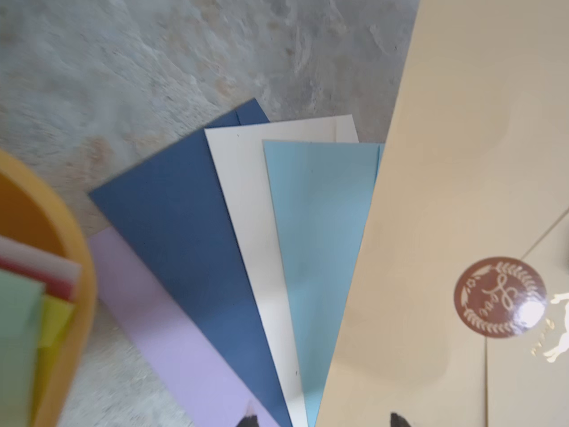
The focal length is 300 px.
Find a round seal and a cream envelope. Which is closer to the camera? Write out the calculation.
Round seal: at (499, 293), depth ≈ 12.0 cm
Cream envelope: at (234, 142), depth ≈ 18.0 cm
Comparison: 12.0 < 18.0
Closer: round seal
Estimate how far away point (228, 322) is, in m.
0.177
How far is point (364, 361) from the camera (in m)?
0.144
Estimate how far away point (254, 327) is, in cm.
18.4
